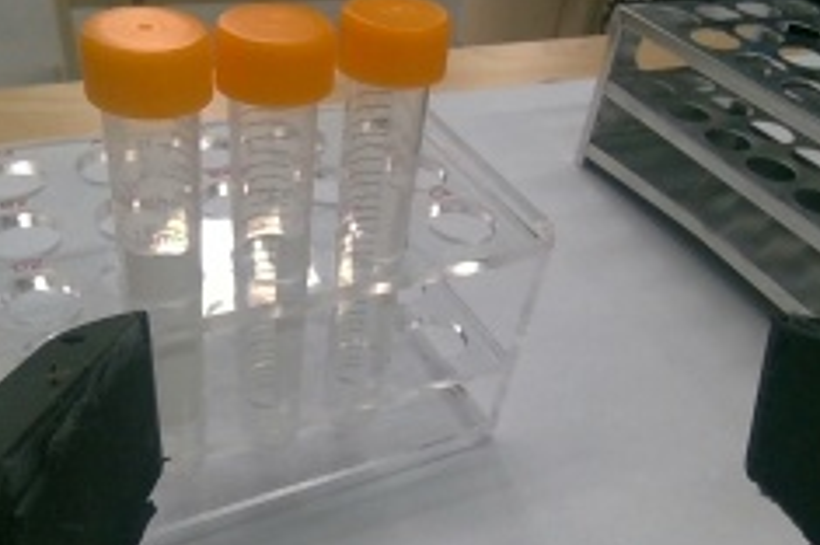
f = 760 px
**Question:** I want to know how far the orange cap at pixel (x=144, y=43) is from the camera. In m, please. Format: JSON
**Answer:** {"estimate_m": 0.117}

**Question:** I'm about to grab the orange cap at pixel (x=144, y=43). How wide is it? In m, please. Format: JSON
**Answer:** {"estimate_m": 0.020}

